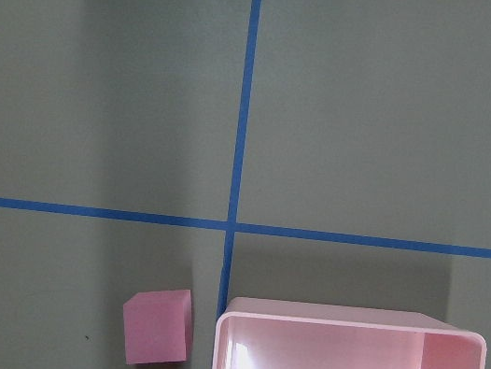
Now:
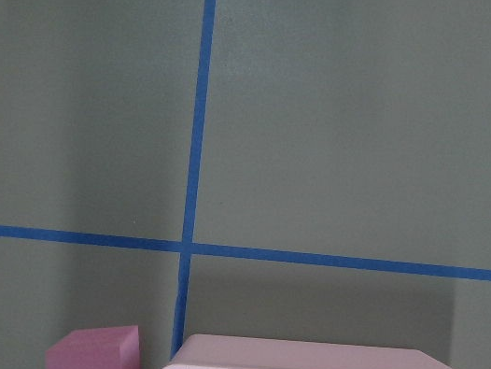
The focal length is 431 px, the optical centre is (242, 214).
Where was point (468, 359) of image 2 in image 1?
[461, 321]
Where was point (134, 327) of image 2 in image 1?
[188, 290]
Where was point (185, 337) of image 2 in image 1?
[229, 299]
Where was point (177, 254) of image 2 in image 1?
[223, 232]
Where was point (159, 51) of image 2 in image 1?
[211, 64]
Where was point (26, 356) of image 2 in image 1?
[98, 313]
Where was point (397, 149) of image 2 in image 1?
[405, 148]
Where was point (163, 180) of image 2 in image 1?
[213, 171]
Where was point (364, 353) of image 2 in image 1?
[376, 313]
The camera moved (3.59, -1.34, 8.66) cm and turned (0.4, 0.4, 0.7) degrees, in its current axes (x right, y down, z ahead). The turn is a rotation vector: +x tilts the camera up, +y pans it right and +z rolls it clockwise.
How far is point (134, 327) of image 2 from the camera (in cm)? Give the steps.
Same point in image 1: (188, 290)
Lens distortion: small
With the camera's turn undone = (188, 290) rotated by (-0.4, -0.4, -0.7) degrees = (186, 294)
Shift in x = 186 − 134 = 52 px
Pixels from centre = 186 − 242 = -56 px
Depth = (focal length × move right − pixels from centre × move ahead) / shift = (431 × 3.59 − (-56) × 8.66) / 52 = (1547.29 − (-484.96)) / 52 = 2032.25 / 52 = 39.1 cm
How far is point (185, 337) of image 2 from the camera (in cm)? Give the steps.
Same point in image 1: (229, 299)
Lens distortion: small
With the camera's turn undone = (229, 299) rotated by (-0.4, -0.4, -0.7) degrees = (227, 302)
Shift in x = 227 − 185 = 42 px
Pixels from centre = 227 − 242 = -15 px
Depth = (focal length × move right − pixels from centre × move ahead) / shift = (431 × 3.59 − (-15) × 8.66) / 42 = (1547.29 − (-129.9)) / 42 = 1677.19 / 42 = 39.9 cm
